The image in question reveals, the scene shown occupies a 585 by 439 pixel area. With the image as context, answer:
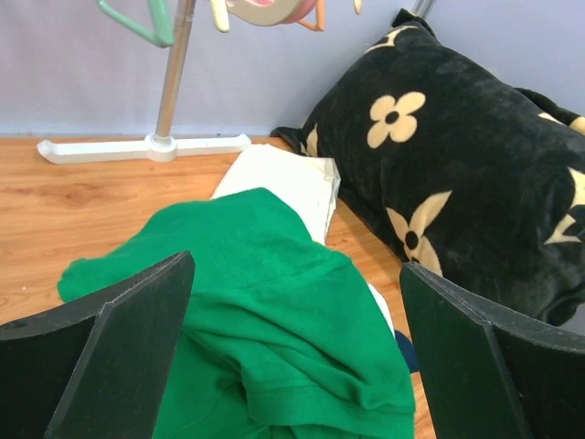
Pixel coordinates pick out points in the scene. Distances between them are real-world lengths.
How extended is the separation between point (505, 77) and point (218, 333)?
777mm

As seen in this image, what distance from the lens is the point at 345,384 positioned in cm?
21.2

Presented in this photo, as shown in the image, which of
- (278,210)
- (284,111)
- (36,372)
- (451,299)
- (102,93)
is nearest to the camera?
(36,372)

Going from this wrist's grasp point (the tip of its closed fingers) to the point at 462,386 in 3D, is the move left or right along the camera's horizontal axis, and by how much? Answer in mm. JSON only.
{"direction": "right", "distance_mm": 44}

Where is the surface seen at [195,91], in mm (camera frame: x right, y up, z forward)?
(-207, 264, 713)

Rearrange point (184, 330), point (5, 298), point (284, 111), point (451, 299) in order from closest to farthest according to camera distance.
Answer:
point (451, 299) → point (184, 330) → point (5, 298) → point (284, 111)

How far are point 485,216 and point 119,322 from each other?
0.515 meters

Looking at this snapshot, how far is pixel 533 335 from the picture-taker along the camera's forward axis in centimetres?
7.4

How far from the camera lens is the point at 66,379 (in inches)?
2.74

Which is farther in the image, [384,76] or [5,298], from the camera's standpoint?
[384,76]

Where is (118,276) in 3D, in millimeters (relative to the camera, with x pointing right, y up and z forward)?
(-110, -33, 217)

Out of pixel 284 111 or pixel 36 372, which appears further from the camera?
pixel 284 111

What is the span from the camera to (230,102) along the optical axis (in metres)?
0.771

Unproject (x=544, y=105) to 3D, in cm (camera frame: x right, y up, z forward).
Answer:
(42.6, 20.3, 61.0)

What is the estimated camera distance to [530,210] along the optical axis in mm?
469

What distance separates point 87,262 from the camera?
23.4 cm

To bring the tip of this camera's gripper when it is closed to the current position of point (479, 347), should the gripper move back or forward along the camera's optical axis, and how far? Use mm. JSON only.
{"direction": "back", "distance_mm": 65}

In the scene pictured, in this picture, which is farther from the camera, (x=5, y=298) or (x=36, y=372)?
(x=5, y=298)

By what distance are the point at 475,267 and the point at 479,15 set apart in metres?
0.554

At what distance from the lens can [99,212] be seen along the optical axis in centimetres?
52.2

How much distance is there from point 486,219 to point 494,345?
47.6 centimetres

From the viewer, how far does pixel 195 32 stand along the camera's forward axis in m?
0.633

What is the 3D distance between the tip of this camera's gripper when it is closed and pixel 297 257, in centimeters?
6.0

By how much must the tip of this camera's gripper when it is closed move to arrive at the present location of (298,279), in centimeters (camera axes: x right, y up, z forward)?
(0.1, -1.3, 5.3)

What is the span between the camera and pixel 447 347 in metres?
0.102

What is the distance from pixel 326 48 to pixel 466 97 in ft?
1.159

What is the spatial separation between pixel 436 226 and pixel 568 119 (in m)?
0.289
